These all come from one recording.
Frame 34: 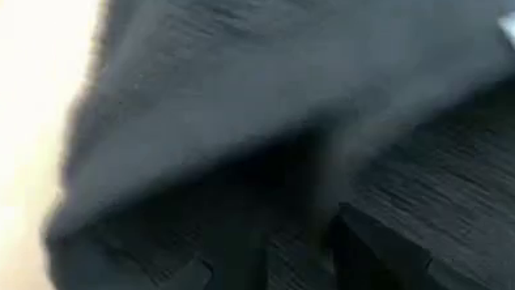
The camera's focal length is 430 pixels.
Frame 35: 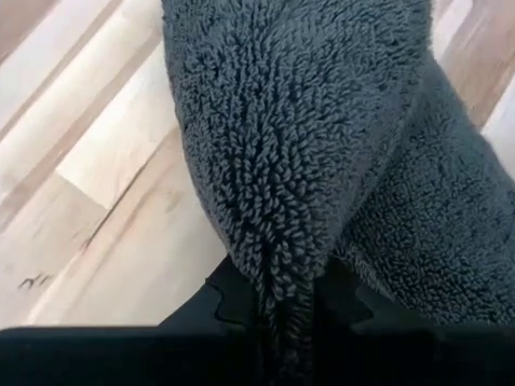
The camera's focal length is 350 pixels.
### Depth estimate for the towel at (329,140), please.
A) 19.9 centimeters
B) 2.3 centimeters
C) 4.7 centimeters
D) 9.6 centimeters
D

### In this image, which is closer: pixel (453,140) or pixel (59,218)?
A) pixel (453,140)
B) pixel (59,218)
A

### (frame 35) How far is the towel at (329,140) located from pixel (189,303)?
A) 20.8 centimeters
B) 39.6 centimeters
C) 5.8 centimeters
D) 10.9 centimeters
C

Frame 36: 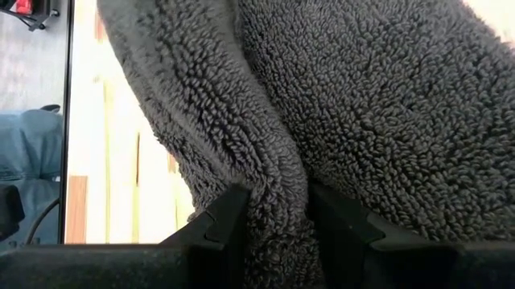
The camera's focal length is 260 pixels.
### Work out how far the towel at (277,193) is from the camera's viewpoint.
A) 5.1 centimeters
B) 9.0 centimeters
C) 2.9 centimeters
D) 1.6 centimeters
B

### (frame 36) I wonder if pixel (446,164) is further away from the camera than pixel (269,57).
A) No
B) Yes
A

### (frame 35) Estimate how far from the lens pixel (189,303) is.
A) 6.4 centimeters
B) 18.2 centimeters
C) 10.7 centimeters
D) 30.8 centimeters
A

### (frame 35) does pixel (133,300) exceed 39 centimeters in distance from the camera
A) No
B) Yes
A

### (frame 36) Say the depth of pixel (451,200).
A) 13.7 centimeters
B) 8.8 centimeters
B

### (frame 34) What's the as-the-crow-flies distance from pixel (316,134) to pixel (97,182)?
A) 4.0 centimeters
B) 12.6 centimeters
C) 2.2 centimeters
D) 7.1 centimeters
D

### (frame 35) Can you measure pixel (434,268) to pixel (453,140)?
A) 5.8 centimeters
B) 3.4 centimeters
A

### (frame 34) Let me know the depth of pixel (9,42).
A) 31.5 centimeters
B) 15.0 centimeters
B

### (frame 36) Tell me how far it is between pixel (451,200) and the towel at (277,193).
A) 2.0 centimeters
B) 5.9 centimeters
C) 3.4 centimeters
B

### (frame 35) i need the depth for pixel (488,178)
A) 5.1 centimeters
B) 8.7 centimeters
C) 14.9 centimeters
C

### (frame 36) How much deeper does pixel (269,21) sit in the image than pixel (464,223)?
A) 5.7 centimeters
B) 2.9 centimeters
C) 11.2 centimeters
B

